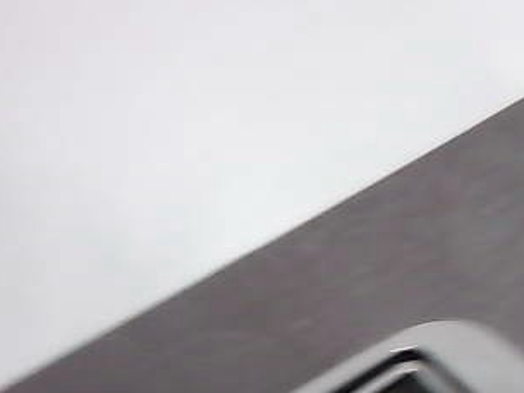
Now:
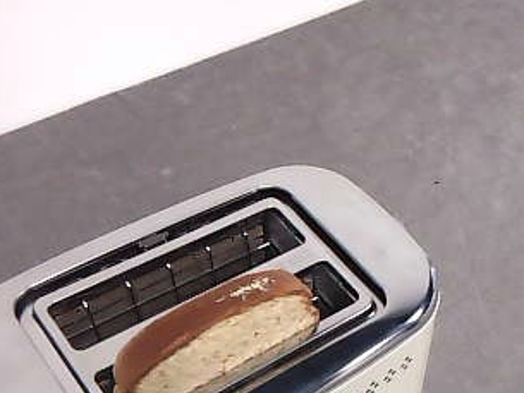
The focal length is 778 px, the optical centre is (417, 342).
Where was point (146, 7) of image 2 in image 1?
[273, 171]
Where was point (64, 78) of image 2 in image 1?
[204, 246]
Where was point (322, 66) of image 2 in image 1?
[441, 196]
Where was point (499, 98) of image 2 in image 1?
out of view
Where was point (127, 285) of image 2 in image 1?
out of view
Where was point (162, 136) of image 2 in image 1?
[296, 288]
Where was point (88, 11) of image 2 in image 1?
[221, 184]
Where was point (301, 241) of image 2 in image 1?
out of view
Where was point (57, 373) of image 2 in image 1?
out of view
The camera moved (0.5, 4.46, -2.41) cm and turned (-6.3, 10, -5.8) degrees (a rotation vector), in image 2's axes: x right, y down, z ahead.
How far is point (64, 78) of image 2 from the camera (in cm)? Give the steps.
Same point in image 1: (204, 246)
Lens distortion: small
Corrected for the turn = (204, 246) rotated by (6.3, -10, 5.8) degrees = (59, 118)
Disparity in y = 118 - 78 = 40 px
Pixels from centre = 118 - 342 = -224 px
Depth = (focal length * move down - pixels from centre * move ahead) / disparity = (778 * 4.46 - (-224) * (-2.41)) / 40 = (3469.88 - 539.84) / 40 = 2930.04 / 40 = 73.3 cm
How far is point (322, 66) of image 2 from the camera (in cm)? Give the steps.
Same point in image 1: (441, 196)
Lens distortion: small
Corrected for the turn = (441, 196) rotated by (6.3, -10, 5.8) degrees = (323, 100)
Disparity in y = 100 - 66 = 34 px
Pixels from centre = 100 - 342 = -242 px
Depth = (focal length * move down - pixels from centre * move ahead) / disparity = (778 * 4.46 - (-242) * (-2.41)) / 34 = (3469.88 - 583.22) / 34 = 2886.66 / 34 = 84.9 cm
